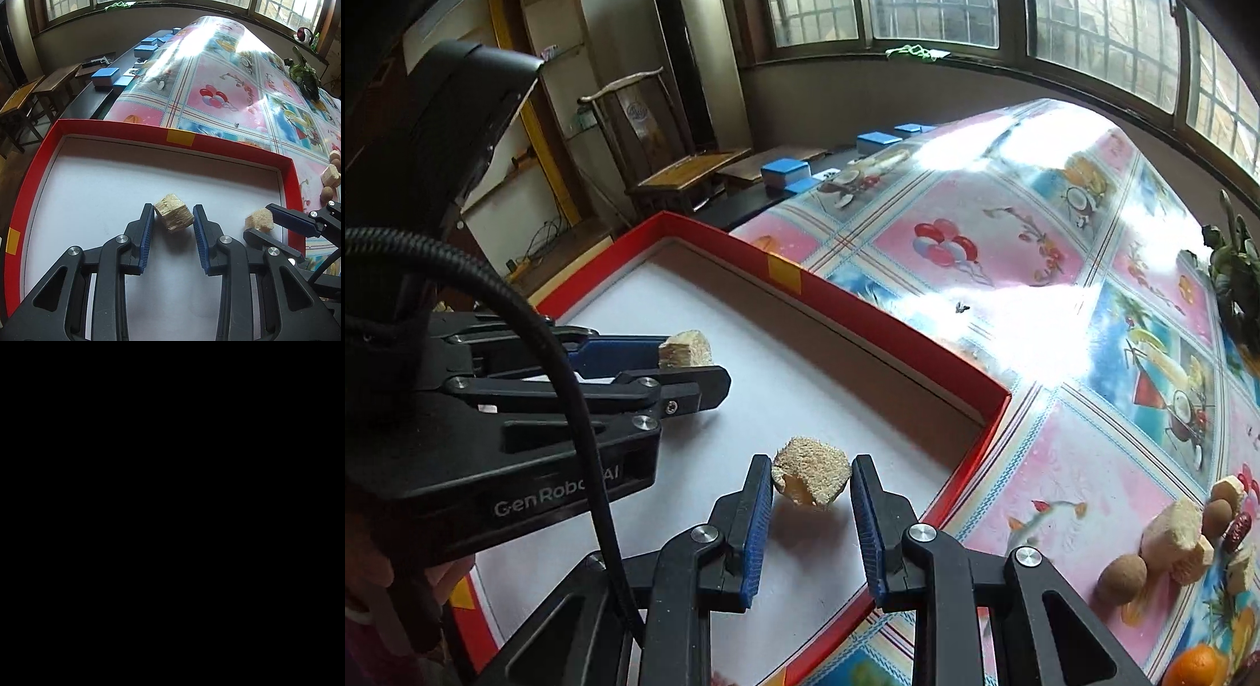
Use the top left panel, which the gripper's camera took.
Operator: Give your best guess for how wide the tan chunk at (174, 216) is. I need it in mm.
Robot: Something like 21 millimeters.
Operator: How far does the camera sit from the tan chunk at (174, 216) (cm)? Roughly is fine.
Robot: 11 centimeters or so.
